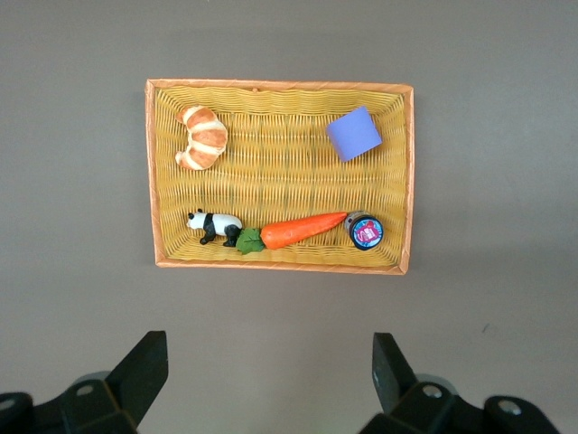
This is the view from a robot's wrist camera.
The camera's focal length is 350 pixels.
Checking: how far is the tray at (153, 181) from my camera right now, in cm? 53.5
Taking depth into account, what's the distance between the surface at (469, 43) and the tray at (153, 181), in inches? 21.4
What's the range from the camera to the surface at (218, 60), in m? 0.565
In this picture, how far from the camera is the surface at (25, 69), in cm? 57.1
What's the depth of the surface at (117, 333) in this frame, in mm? 627
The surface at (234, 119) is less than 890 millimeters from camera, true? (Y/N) Y
